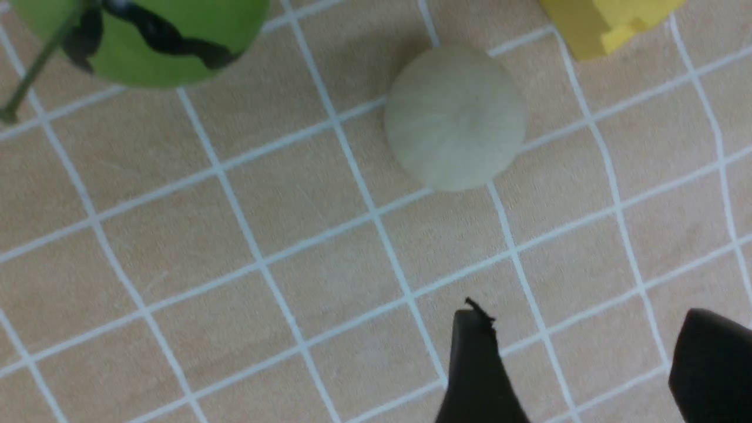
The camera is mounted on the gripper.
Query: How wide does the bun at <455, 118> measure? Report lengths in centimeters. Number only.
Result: 5.6
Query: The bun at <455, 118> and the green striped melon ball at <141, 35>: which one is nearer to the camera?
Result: green striped melon ball
